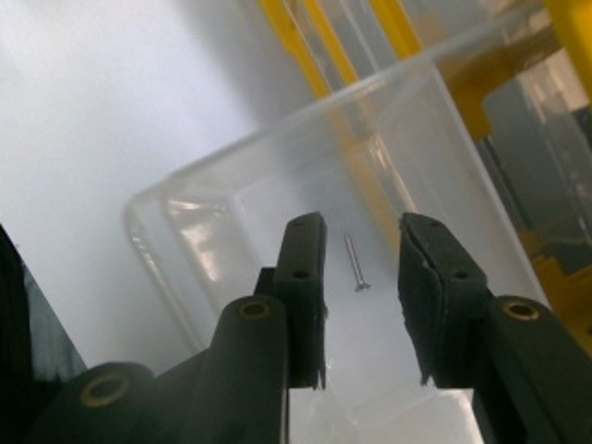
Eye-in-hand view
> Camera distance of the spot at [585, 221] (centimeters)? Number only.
18.0
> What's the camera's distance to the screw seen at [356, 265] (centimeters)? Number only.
38.0
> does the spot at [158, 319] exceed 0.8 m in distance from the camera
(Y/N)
N
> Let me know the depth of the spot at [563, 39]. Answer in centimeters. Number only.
8.2
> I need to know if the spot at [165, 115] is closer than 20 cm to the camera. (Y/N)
N
